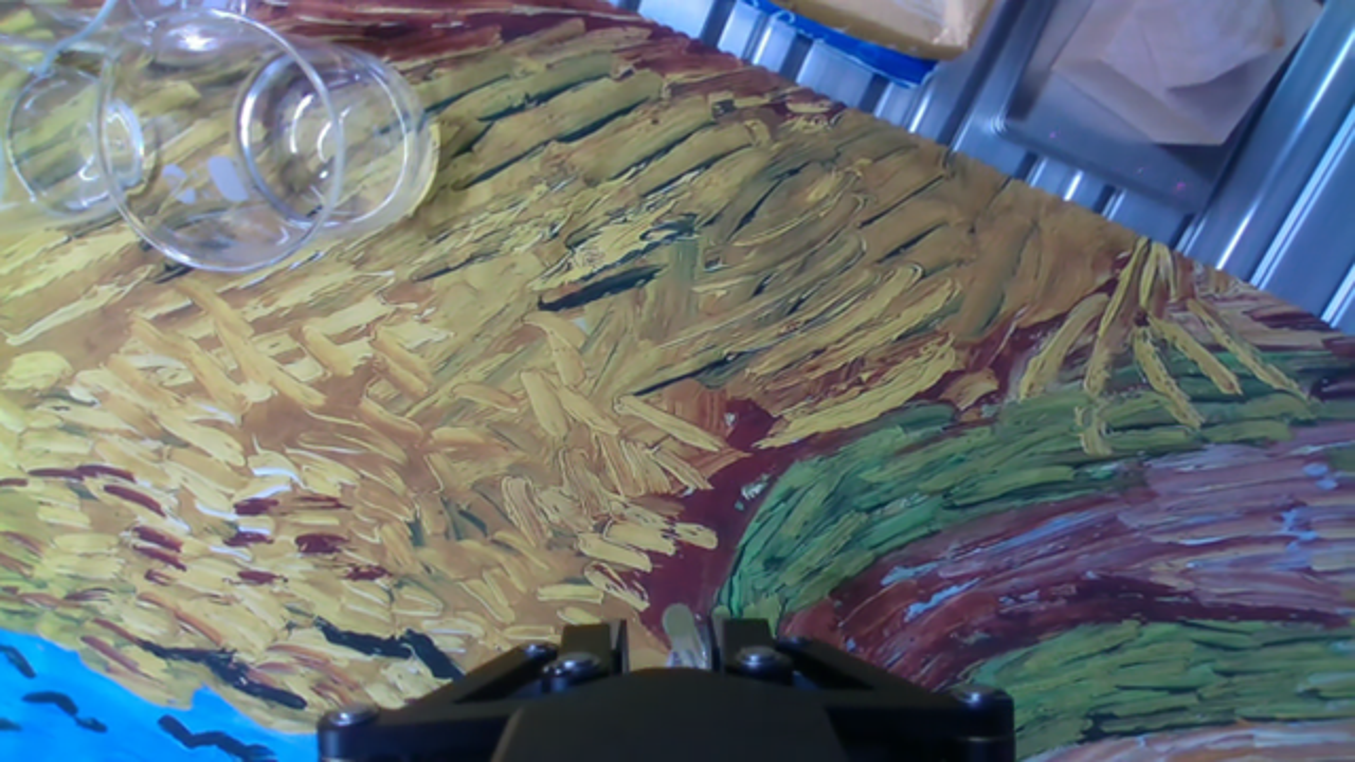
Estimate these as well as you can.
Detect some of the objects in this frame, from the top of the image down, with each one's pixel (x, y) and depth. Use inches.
- white paper: [1176, 70], 13.5 in
- clear glass cup: [51, 132], 18.3 in
- clear glass cup: [253, 142], 17.6 in

